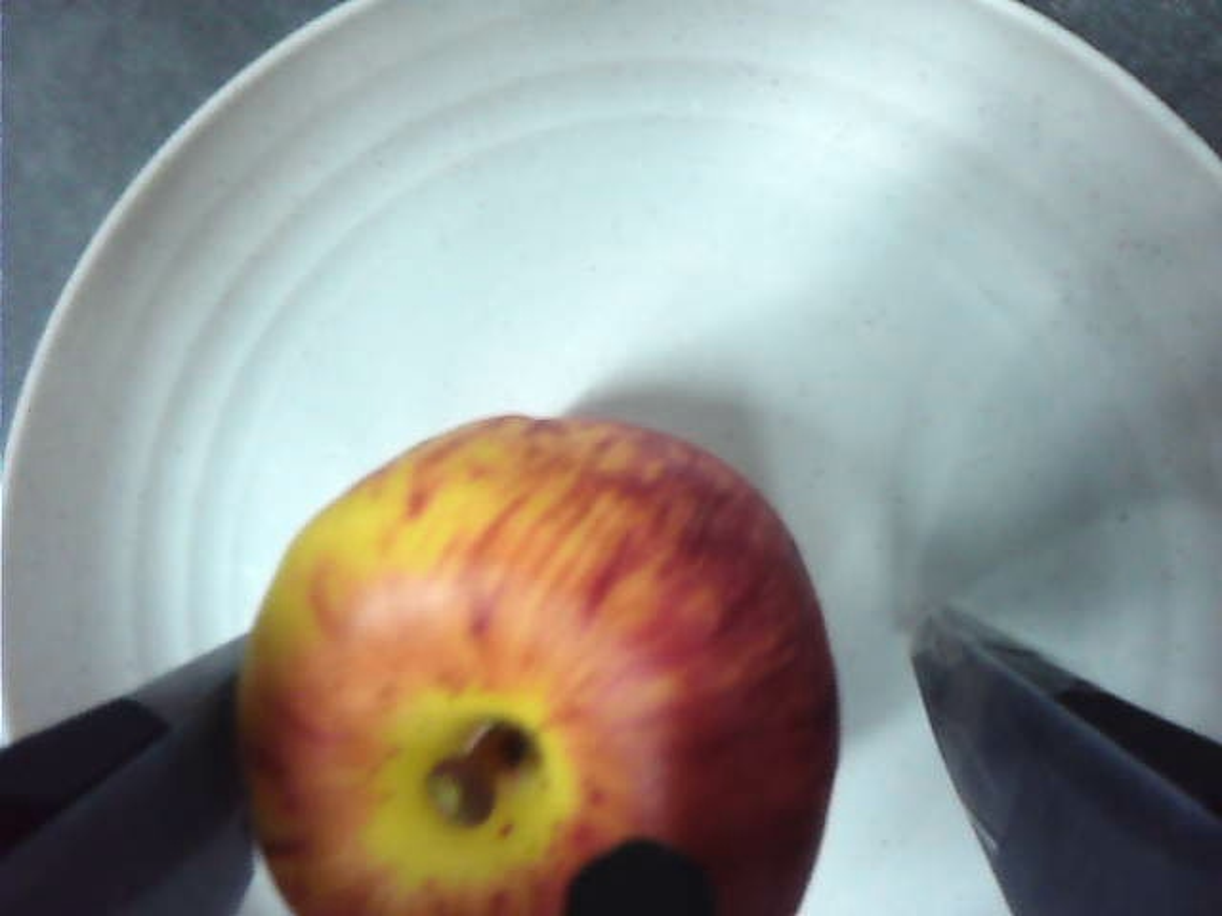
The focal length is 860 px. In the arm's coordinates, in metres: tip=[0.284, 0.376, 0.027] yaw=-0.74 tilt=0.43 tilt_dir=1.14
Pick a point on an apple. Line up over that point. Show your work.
Apple: at (545, 668)
Where the gripper would land: (625, 621)
Gap right in the picture: about 0.000 m
Gap up in the picture: about 0.004 m
Picture right, in the arm's axes = (cos(yaw), sin(yaw)) = (cos(-0.74), sin(-0.74)) = (0.738, -0.674)
Picture up, in the arm's axes = (-sin(yaw), cos(yaw)) = (0.674, 0.738)
Move = gap right * picture right + gap up * picture up = 0.000 * (0.738, -0.674) + 0.004 * (0.674, 0.738) = (0.003, 0.003) m
Goal = tip + move = (0.284, 0.376) + (0.003, 0.003) = (0.287, 0.379) m
Length of the move = sqrt(0.003^2 + 0.003^2) = 0.004 m
Already lined up (within 0.02 m)? 0.004 < 0.02, so yes
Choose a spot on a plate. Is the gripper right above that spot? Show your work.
Plate: at (571, 229)
Where the gripper would land: (625, 621)
Gap right in the picture: about -0.011 m
Gap up in the picture: about 0.063 m
Picture right, in the arm's axes = (cos(yaw), sin(yaw)) = (cos(-0.74), sin(-0.74)) = (0.738, -0.674)
Picture up, in the arm's axes = (-sin(yaw), cos(yaw)) = (0.674, 0.738)
Move = gap right * picture right + gap up * picture up = -0.011 * (0.738, -0.674) + 0.063 * (0.674, 0.738) = (0.034, 0.054) m
Goal = tip + move = (0.284, 0.376) + (0.034, 0.054) = (0.318, 0.430) m
Length of the move = sqrt(0.034^2 + 0.054^2) = 0.064 m
Lined up (within 0.02 m)? 0.064 >= 0.02, so no
